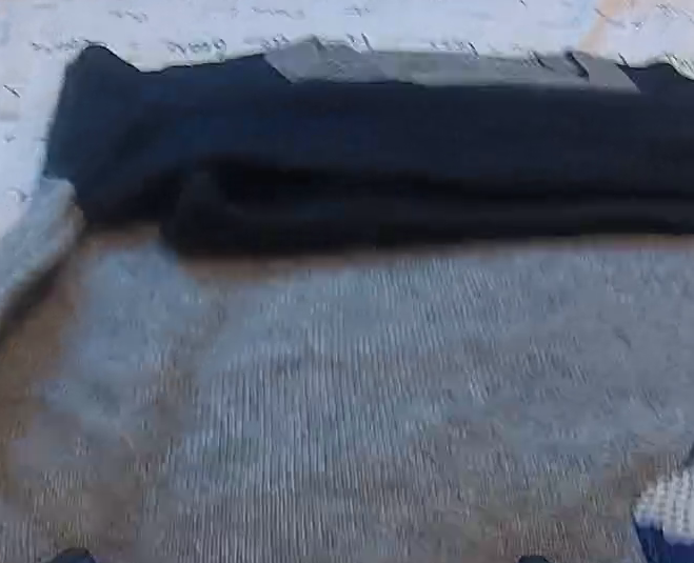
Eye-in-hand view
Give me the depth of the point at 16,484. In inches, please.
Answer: 5.8 in
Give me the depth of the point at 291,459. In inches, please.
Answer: 6.4 in
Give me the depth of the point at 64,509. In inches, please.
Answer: 5.7 in
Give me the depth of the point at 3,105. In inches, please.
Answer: 13.7 in
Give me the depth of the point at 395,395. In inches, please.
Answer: 7.1 in
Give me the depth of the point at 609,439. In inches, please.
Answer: 6.8 in
